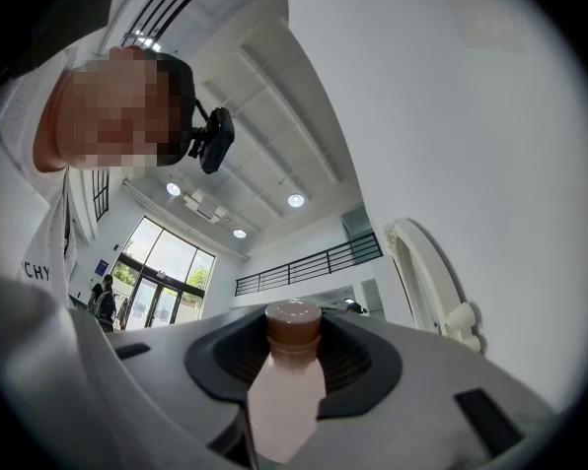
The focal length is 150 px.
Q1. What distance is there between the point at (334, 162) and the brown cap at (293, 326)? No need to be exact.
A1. Around 564 cm.

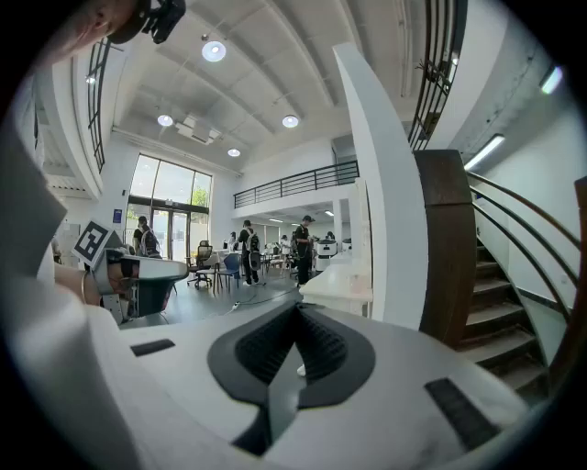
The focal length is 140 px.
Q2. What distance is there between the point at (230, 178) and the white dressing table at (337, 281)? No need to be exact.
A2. Around 749 cm.

